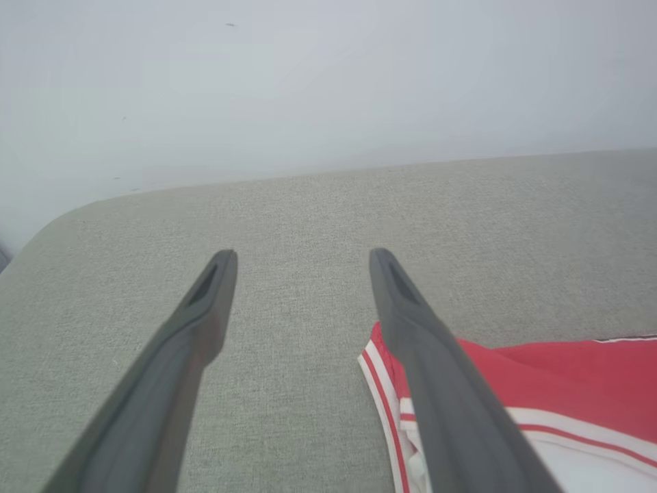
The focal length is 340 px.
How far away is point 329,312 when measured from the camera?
271 millimetres

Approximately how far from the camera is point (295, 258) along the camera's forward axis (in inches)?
12.57

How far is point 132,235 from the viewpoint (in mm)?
368

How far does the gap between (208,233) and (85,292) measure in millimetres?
127

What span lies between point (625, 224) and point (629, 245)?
33 millimetres

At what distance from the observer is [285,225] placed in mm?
361

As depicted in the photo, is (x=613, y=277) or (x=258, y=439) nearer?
(x=258, y=439)

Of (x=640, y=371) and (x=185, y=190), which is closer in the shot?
(x=640, y=371)

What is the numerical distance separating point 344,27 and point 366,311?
43.0cm

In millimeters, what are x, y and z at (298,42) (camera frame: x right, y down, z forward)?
(-45, -307, 487)

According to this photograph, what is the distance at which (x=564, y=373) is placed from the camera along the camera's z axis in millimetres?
222

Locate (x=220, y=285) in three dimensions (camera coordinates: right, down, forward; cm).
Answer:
(-2.8, 1.0, 8.6)

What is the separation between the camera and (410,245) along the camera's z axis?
323mm

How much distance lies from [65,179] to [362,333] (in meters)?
0.666

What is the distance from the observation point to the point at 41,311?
294 mm

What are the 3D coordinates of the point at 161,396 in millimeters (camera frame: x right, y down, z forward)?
(-31, 28, 62)

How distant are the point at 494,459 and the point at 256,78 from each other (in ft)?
1.871

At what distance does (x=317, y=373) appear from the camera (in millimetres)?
235

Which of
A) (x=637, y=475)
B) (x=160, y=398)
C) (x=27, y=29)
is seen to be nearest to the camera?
(x=160, y=398)

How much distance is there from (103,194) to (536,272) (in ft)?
2.372

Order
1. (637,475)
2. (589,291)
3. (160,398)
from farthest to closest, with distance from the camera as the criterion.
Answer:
(589,291) > (637,475) > (160,398)

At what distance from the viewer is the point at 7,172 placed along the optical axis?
23.11 inches

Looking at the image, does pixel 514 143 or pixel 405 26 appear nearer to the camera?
pixel 405 26
